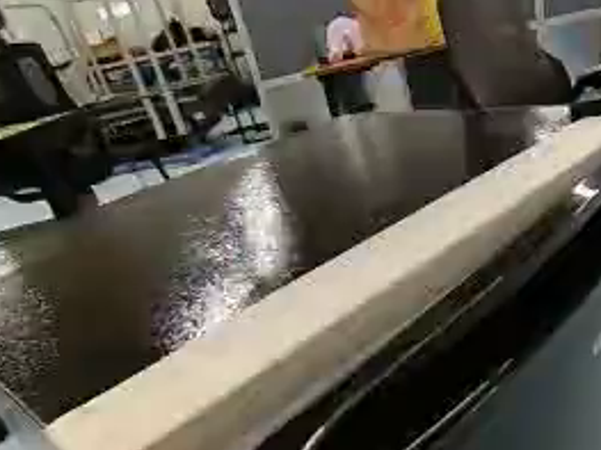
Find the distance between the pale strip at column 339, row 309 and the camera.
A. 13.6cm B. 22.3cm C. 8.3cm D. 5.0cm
B. 22.3cm
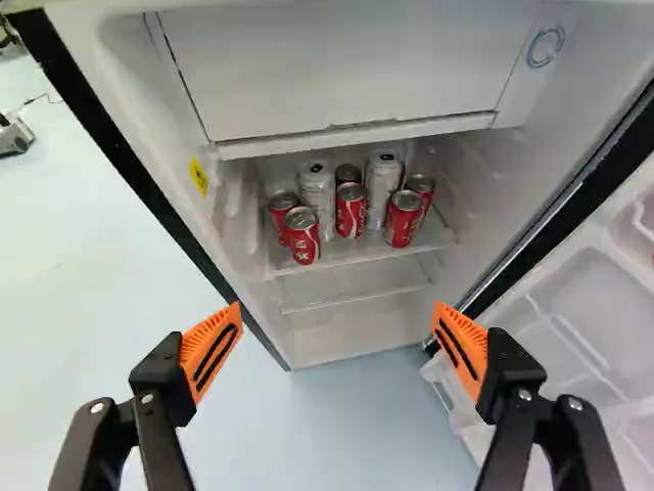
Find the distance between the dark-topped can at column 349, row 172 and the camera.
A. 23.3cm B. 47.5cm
B. 47.5cm
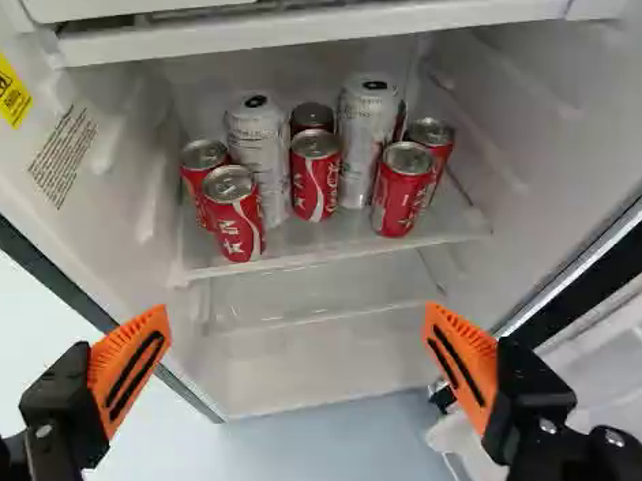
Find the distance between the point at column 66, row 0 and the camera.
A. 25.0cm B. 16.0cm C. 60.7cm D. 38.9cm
B. 16.0cm
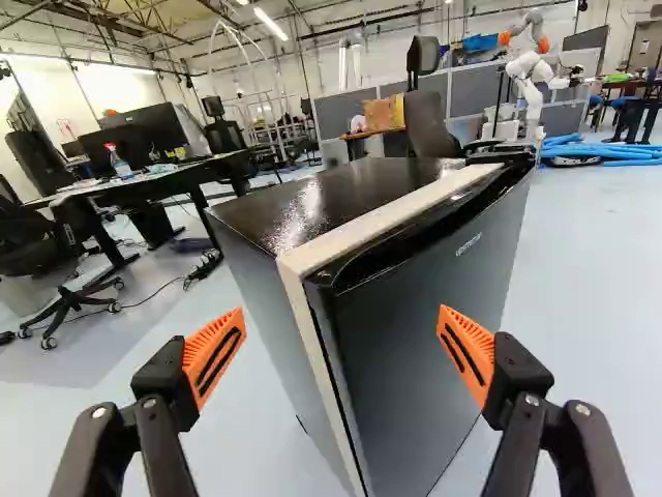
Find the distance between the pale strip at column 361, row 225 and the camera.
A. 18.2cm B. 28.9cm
B. 28.9cm
